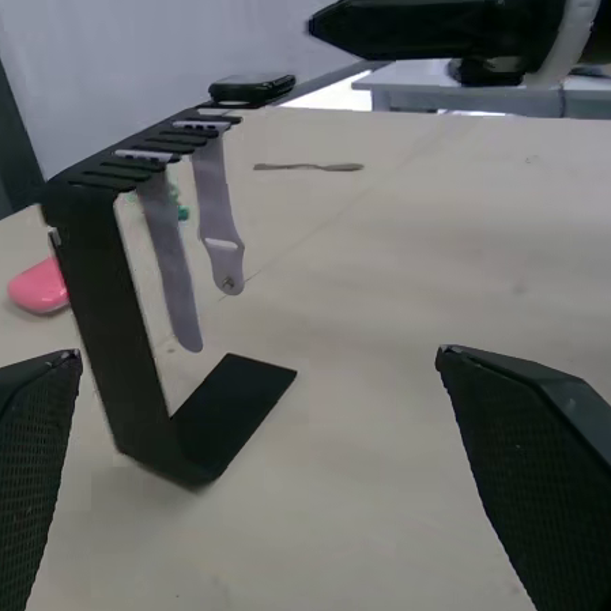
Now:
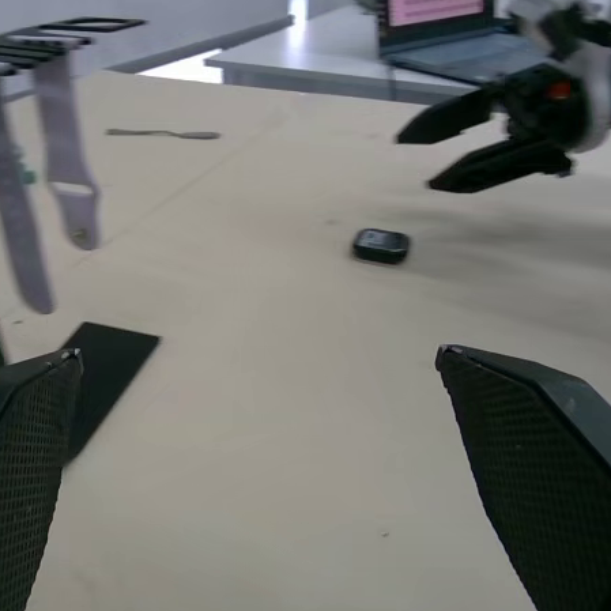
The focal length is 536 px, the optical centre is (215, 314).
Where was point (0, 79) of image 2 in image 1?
[166, 167]
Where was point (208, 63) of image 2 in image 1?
[357, 86]
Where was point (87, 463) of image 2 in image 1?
[226, 486]
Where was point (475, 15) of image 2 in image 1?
out of view
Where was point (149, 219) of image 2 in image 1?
[291, 255]
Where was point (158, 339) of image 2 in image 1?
[296, 373]
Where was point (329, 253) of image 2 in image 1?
[472, 292]
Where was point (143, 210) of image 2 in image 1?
[286, 245]
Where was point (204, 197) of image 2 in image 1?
[346, 233]
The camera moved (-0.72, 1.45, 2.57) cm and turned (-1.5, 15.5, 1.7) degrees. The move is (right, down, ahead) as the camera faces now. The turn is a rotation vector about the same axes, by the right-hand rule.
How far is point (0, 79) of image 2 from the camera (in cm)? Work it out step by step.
In image 1: (166, 167)
Lens distortion: small
Corrected for the turn = (166, 167) rotated by (1.5, -15.5, -1.7) degrees = (6, 145)
Shift in y = 145 - 79 = 66 px
Pixels from centre = 145 - 314 = -169 px
Depth = (focal length · move down - pixels from centre · move ahead) / shift = (536 · 1.45 - (-169) · 2.57) / 66 = (777.2 - (-434.33)) / 66 = 1211.53 / 66 = 18.4 cm
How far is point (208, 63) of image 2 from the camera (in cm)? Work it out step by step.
In image 1: (357, 86)
Lens distortion: small
Corrected for the turn = (357, 86) rotated by (1.5, -15.5, -1.7) degrees = (203, 75)
Shift in y = 75 - 63 = 12 px
Pixels from centre = 75 - 314 = -239 px
Depth = (focal length · move down - pixels from centre · move ahead) / shift = (536 · 1.45 - (-239) · 2.57) / 12 = (777.2 - (-614.23)) / 12 = 1391.43 / 12 = 116.0 cm
